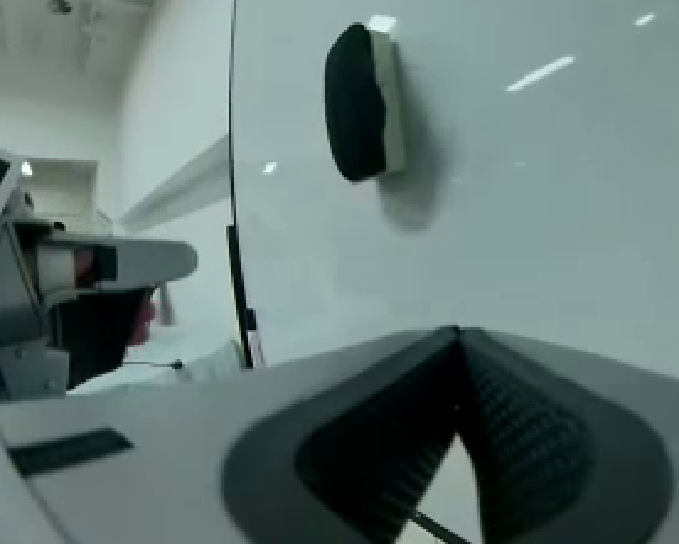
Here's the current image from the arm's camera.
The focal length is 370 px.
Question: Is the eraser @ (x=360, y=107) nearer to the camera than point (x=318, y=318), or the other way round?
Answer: The eraser @ (x=360, y=107)

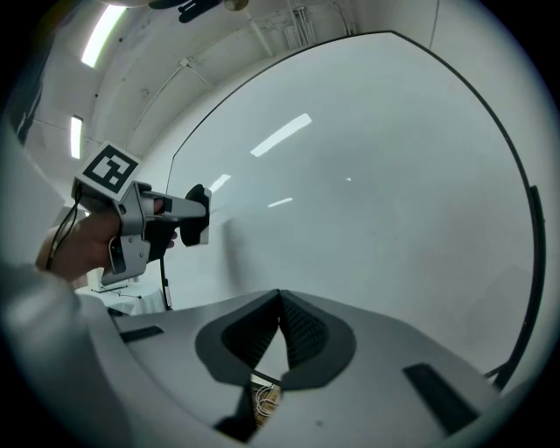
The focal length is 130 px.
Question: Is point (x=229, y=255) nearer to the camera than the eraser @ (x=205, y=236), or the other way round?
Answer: The eraser @ (x=205, y=236)

